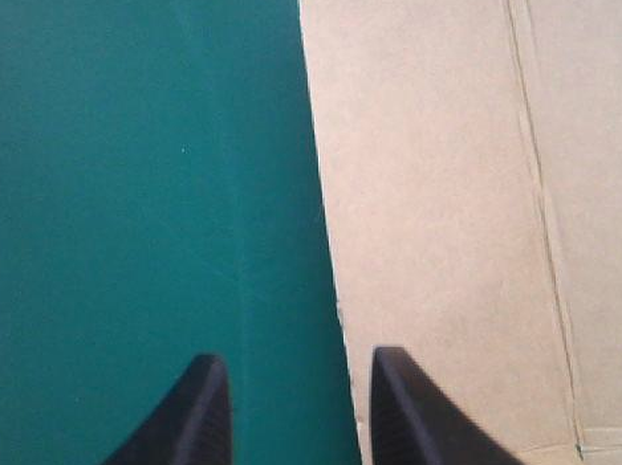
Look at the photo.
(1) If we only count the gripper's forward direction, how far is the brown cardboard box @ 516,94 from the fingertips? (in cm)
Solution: 23.3cm
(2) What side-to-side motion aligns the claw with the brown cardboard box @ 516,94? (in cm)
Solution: right: 11.4cm
